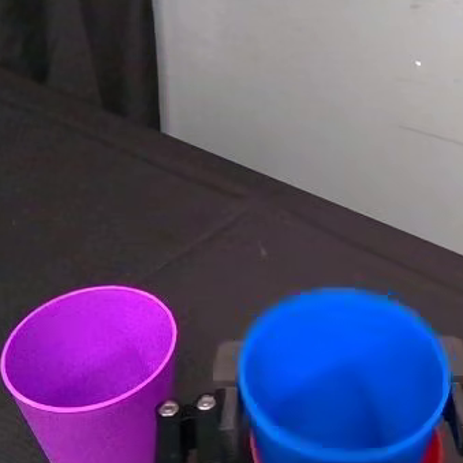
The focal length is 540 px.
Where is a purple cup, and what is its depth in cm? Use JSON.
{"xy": [86, 363], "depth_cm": 24.3}
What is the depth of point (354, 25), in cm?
70.0
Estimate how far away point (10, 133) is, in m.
0.533
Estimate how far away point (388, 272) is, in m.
0.384
